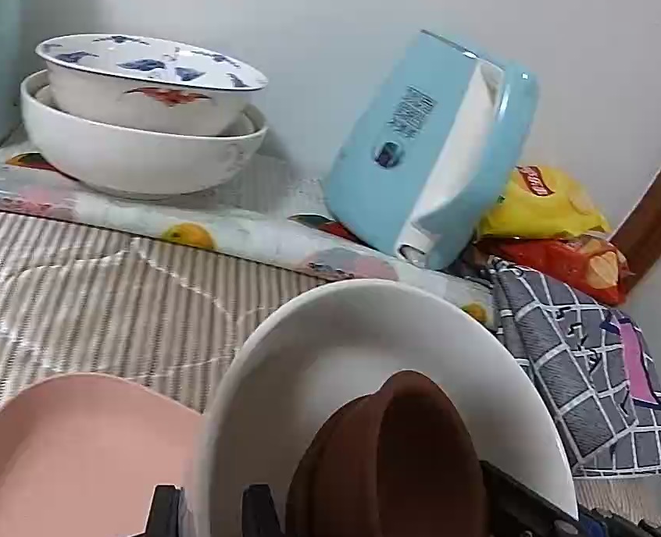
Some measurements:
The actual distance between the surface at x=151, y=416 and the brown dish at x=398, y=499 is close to 0.12 m.
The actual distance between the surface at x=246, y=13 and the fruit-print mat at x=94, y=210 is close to 0.25 m.
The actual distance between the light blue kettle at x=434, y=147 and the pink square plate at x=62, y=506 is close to 0.35 m.
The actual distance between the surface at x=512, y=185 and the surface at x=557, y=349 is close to 0.22 m.
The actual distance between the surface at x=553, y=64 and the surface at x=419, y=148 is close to 0.27 m.
